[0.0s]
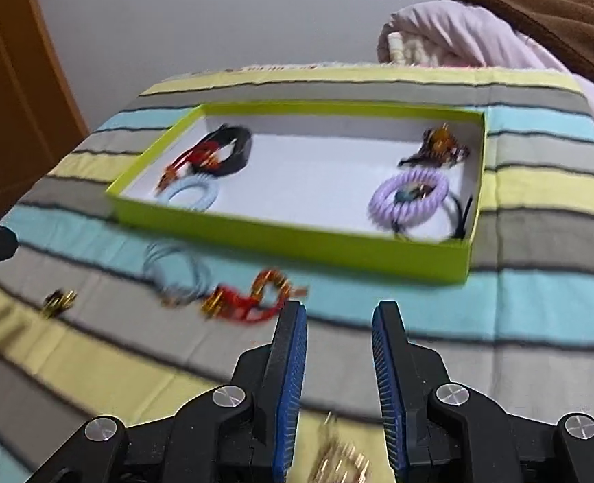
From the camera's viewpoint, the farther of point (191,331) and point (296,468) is point (191,331).
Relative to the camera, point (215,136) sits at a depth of 38.7 cm.
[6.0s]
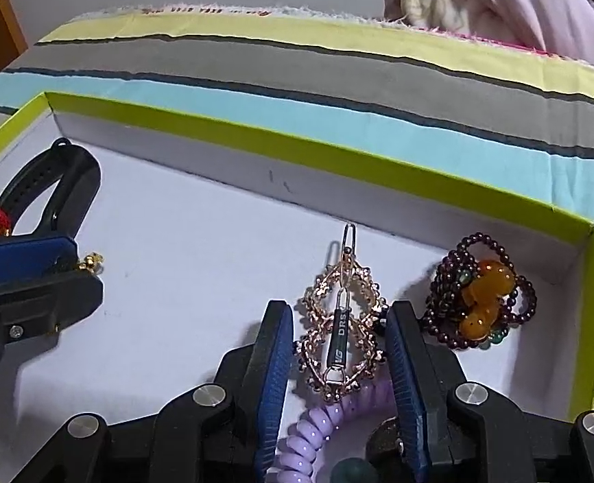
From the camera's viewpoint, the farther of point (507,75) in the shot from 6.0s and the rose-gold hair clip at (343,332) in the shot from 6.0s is point (507,75) in the shot from 6.0s.
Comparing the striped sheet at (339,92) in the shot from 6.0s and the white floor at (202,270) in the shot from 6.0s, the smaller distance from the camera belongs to the white floor.
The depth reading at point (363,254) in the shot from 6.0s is 15.0 cm.
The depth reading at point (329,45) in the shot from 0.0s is 133.6 cm.
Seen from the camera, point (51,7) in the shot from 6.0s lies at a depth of 99.3 cm.
